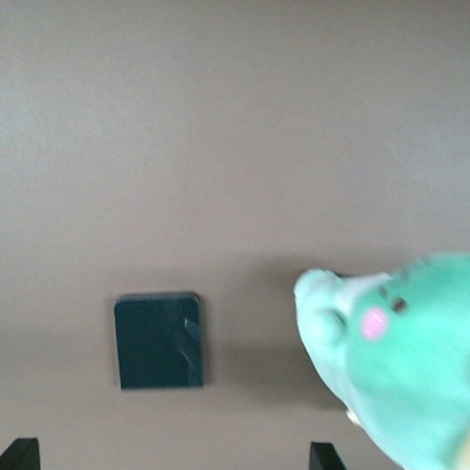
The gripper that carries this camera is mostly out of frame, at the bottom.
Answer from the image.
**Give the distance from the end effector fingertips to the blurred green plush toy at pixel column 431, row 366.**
5.3 in

